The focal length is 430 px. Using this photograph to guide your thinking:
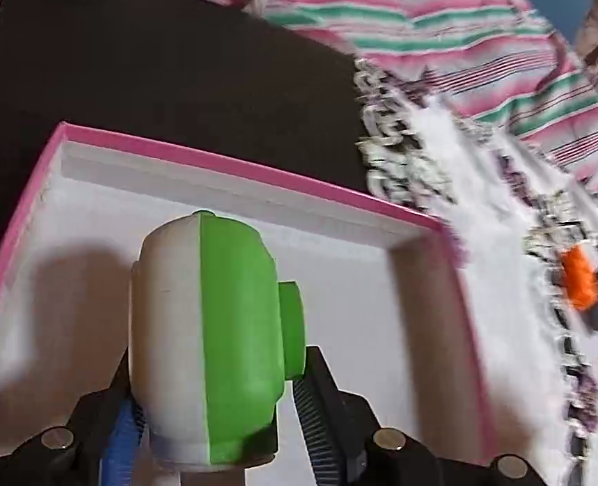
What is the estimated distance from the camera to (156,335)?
0.086 m

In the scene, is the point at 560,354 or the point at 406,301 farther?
the point at 560,354

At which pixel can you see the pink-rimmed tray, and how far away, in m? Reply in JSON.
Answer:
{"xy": [232, 168], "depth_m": 0.174}

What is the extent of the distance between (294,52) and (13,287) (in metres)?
0.265

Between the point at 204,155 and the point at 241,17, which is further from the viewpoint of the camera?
the point at 241,17

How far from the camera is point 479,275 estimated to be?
0.258 m

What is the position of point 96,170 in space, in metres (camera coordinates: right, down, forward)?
(-0.083, -0.031, 0.161)

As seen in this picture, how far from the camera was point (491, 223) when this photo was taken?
0.304 metres

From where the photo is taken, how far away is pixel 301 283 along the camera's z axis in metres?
0.189

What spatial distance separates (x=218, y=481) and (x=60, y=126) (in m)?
0.140

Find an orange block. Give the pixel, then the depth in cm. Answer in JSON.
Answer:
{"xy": [580, 276], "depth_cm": 31.7}

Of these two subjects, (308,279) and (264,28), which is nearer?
(308,279)

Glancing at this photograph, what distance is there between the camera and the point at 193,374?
0.275 feet

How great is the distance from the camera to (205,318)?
0.088 m

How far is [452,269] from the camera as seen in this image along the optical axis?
200 millimetres

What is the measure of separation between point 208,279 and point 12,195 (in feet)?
0.386

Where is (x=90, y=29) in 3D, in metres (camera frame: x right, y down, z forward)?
(-0.128, -0.140, 0.227)

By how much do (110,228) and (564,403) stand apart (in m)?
0.304

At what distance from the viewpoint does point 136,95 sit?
8.31 inches
